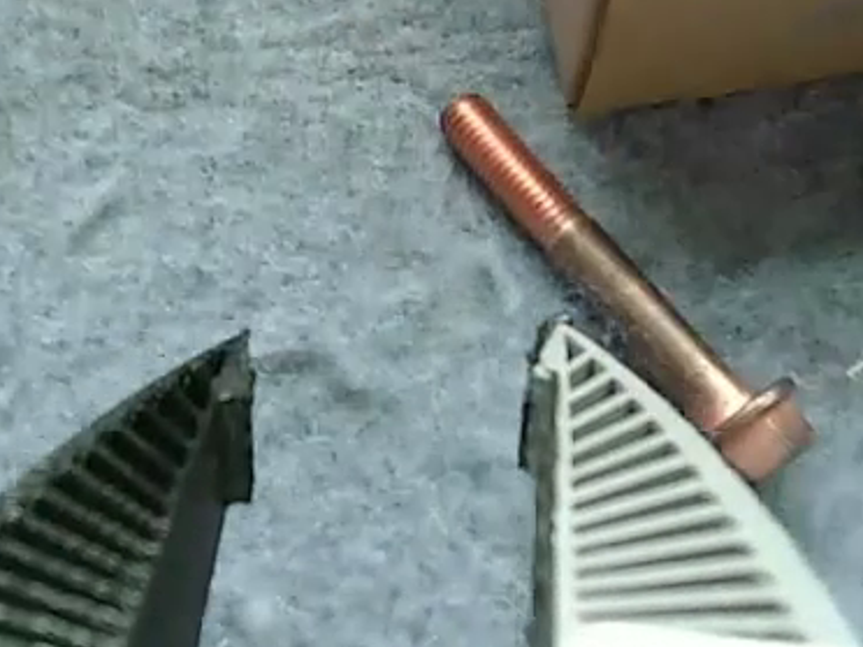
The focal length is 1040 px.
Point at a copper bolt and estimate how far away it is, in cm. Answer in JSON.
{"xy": [759, 430], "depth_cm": 14.8}
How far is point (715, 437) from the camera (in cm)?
15.1
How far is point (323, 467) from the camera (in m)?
0.170
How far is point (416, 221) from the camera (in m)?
0.179
